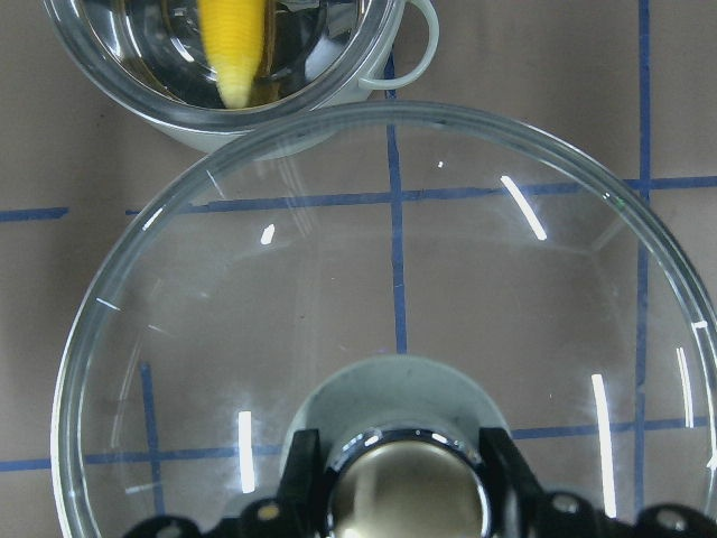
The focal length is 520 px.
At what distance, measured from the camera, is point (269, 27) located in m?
0.421

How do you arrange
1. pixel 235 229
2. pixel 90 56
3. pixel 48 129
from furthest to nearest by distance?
pixel 48 129 → pixel 235 229 → pixel 90 56

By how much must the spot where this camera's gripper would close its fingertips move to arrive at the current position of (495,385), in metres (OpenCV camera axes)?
(0.116, 0.056, 0.343)

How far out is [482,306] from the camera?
0.495 meters

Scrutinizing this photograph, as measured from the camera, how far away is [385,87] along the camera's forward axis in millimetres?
361

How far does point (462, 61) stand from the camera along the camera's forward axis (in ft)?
1.548

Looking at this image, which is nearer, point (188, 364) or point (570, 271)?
point (188, 364)

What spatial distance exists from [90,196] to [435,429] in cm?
44.4

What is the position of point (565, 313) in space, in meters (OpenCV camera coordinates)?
(0.192, 0.046, 0.498)

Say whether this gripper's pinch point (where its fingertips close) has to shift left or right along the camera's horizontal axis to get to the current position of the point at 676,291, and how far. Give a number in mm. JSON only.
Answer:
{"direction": "right", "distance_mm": 104}

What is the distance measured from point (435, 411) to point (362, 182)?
353mm

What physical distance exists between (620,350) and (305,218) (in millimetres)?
329

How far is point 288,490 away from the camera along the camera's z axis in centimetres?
12.1

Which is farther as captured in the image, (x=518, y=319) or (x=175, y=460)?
(x=518, y=319)

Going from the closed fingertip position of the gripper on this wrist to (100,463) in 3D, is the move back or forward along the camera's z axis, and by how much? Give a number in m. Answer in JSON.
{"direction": "forward", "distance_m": 0.028}

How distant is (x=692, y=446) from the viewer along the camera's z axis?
51.5cm

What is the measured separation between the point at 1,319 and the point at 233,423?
0.243m

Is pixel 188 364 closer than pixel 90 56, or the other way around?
pixel 90 56

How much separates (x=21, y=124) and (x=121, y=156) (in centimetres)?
9.2

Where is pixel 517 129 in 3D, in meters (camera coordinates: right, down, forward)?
(0.056, -0.050, 0.190)

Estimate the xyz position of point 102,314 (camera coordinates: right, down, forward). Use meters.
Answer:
(-0.094, 0.018, 0.186)

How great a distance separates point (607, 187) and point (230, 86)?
29.9 centimetres

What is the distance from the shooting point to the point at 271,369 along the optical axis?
0.447m

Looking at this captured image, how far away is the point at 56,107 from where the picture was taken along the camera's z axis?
0.462 m

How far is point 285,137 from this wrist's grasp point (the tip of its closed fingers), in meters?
0.118

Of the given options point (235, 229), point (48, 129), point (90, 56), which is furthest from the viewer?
point (48, 129)

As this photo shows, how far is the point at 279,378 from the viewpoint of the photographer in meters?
0.448
